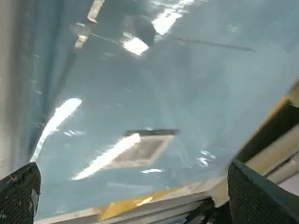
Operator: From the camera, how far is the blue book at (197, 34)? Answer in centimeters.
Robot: ~14.1 centimeters
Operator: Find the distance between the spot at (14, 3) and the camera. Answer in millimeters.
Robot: ~114 millimeters
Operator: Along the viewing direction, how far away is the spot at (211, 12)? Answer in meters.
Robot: ~0.134 meters
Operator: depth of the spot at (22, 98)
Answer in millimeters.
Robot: ~148 millimeters
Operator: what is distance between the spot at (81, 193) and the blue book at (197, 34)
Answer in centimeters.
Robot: ~11.7 centimeters
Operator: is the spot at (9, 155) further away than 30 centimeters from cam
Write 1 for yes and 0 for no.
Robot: 0
